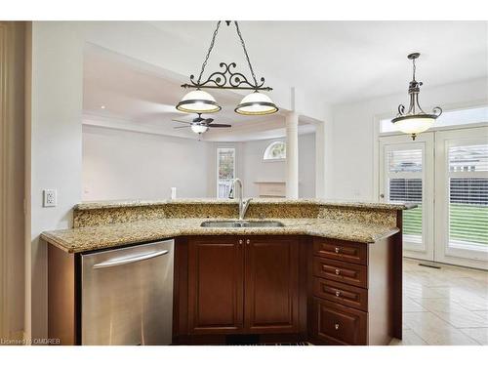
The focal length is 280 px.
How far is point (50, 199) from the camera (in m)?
1.977
